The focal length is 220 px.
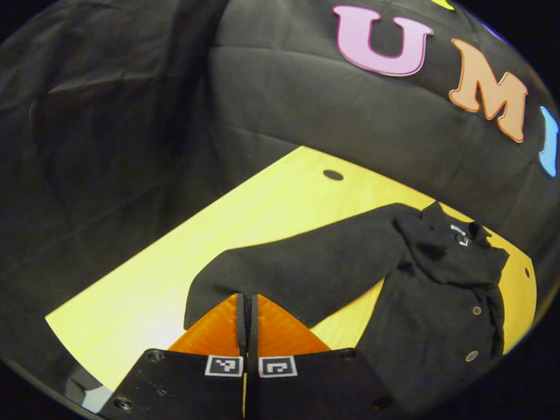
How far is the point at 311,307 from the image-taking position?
20.1 cm

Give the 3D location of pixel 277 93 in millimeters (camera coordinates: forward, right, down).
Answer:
(593, 5, -418)

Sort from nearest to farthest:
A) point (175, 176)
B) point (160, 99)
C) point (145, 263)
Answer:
point (145, 263), point (160, 99), point (175, 176)

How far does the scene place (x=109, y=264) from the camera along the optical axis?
43.9cm

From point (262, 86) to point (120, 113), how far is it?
17.64 inches

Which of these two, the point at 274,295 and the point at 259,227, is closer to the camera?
the point at 274,295

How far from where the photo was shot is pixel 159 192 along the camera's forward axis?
58.2cm

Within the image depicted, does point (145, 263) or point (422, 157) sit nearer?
point (145, 263)

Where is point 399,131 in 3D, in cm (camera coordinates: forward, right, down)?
(52.8, 36.4, -25.7)

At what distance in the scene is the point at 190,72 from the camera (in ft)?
1.615

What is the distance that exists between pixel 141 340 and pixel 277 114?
0.714m

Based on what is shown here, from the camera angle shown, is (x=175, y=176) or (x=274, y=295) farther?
(x=175, y=176)

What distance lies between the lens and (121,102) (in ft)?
1.069

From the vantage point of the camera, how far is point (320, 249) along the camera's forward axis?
0.889 feet

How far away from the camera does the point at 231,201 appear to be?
1.061 ft

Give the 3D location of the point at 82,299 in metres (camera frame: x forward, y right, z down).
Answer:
(0.128, -0.192, 0.107)

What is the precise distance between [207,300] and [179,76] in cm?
64.2

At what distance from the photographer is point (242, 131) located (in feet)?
2.332

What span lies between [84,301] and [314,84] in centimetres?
74.5

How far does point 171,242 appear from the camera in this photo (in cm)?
22.9

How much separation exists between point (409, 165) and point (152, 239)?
86.6 centimetres

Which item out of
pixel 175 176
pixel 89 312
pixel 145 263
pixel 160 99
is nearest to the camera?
pixel 89 312

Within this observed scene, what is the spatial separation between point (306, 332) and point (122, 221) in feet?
1.867
